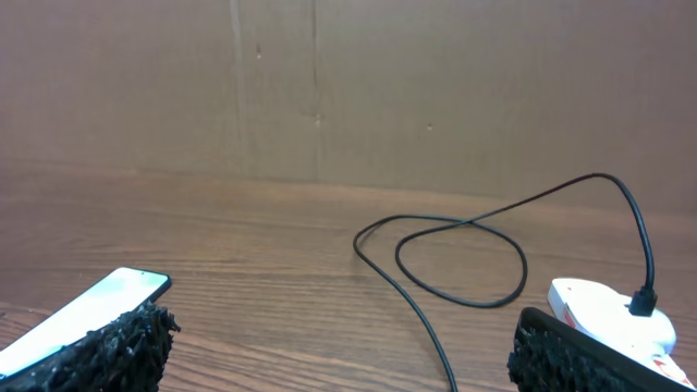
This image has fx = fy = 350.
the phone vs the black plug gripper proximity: The black plug.
